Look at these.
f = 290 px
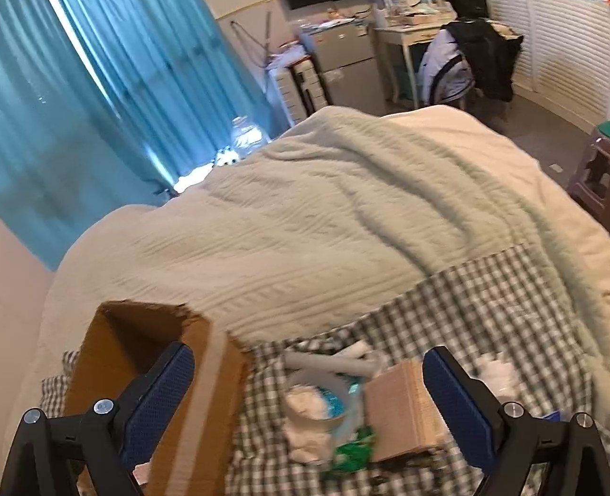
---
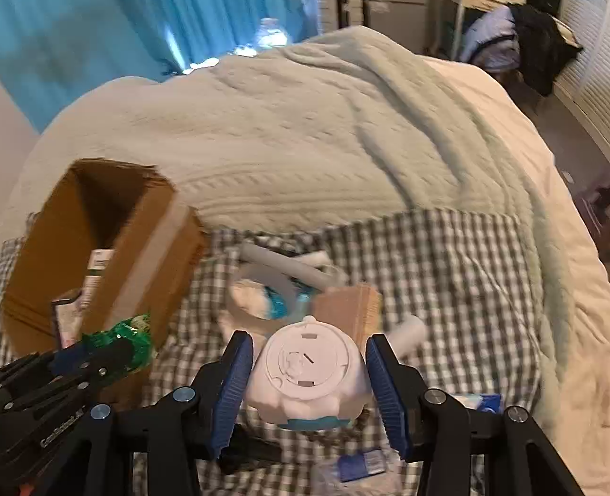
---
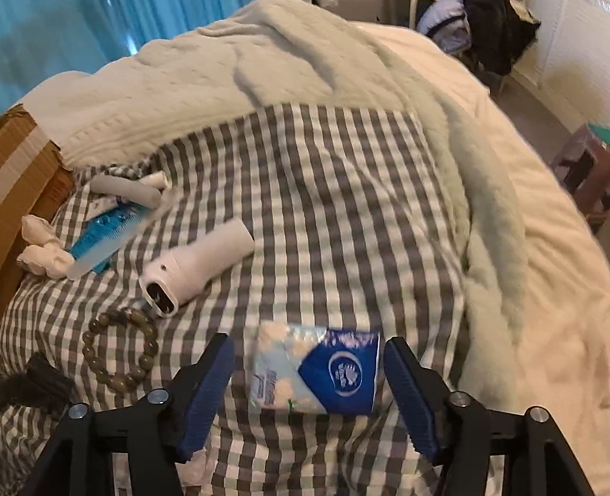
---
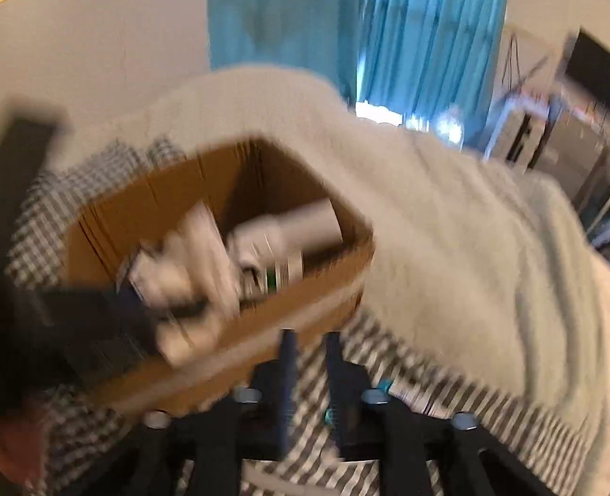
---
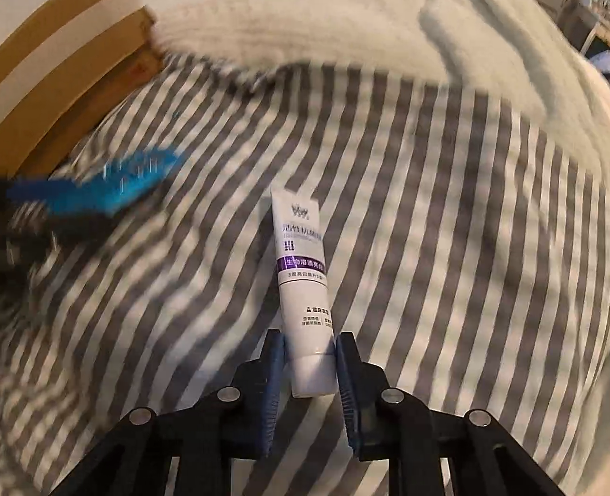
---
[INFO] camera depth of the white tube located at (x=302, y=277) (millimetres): 132
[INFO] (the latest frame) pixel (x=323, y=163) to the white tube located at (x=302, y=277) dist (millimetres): 81
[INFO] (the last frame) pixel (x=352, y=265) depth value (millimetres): 149
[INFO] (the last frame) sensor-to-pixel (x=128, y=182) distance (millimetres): 160
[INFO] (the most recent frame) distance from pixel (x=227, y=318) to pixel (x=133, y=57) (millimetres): 259
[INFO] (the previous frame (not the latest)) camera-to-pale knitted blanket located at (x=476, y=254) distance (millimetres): 413
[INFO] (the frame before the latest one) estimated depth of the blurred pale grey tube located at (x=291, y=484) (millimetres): 206
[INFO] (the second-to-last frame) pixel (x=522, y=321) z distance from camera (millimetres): 338
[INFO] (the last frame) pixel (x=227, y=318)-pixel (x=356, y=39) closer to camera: pixel (x=227, y=318)
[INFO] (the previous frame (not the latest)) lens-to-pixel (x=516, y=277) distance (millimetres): 386
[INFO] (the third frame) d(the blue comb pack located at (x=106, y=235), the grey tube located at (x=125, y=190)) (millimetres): 48
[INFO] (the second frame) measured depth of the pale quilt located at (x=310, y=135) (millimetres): 438
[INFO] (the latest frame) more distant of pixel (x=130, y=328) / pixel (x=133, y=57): pixel (x=133, y=57)
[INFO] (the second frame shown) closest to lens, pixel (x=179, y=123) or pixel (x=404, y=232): pixel (x=404, y=232)
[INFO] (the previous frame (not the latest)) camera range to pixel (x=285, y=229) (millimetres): 267
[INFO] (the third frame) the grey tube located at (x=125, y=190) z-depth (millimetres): 248
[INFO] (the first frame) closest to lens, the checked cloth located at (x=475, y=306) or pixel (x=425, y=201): checked cloth located at (x=475, y=306)
